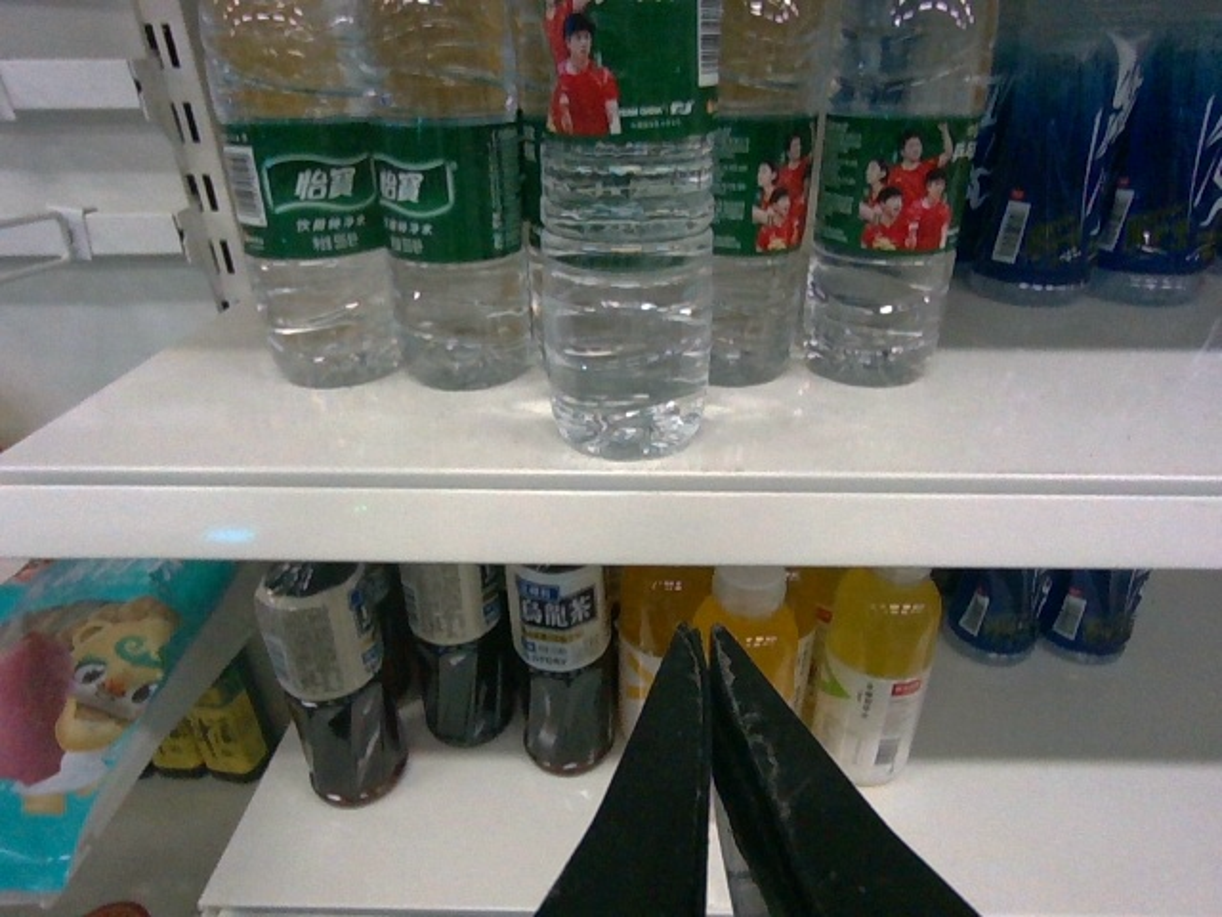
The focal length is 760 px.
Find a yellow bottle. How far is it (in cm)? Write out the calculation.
Pixel: (881, 644)
Edge pixels: (821, 661), (927, 683)
Size in pixels = √((927 - 821)² + (683 - 661)²) = 108 px
Real size ≈ 6.5 cm
Distance = focal length × real size / size in pixels = 760 × 6.5 / 108 = 45.7 cm
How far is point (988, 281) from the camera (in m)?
0.487
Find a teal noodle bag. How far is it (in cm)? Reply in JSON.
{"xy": [96, 631], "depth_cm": 50.4}
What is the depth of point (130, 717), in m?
0.465
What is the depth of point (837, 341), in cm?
36.3
